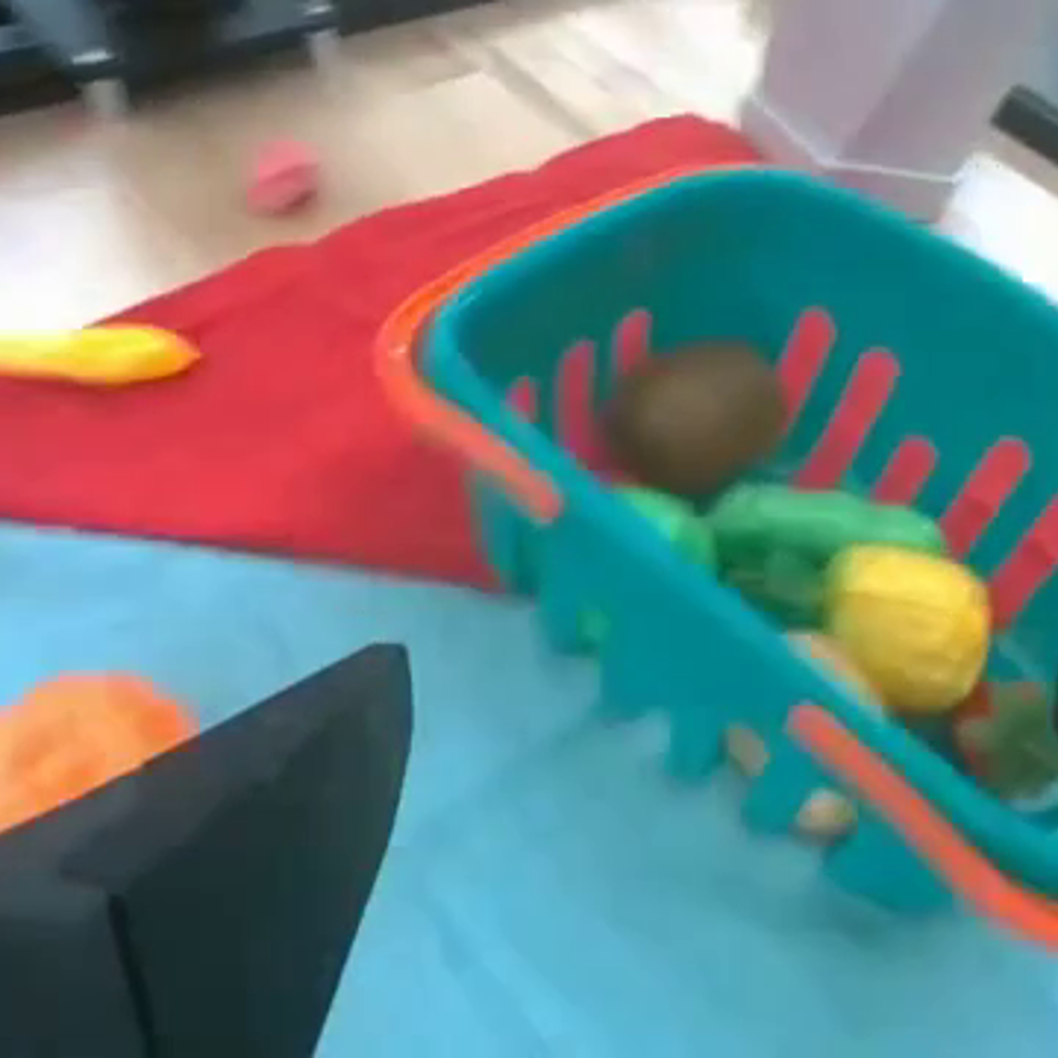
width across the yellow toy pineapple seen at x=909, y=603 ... 4.7 centimetres.
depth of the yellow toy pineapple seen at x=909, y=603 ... 28.0 centimetres.
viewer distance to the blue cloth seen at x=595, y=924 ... 25.0 centimetres.
